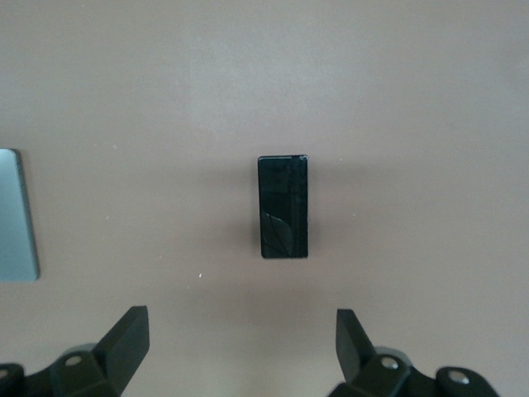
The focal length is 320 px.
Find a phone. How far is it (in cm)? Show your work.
Position in the image: (19, 264)
Edge pixels: (19, 155), (19, 281)
Size in pixels = 281 − 155 = 126 px
Real size ≈ 20.2 cm
Depth = focal length × real size ÷ size in pixels = 320 × 20.2 ÷ 126 = 51.3 cm
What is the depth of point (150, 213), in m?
0.488
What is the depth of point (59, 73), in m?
0.442
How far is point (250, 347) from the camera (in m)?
0.543
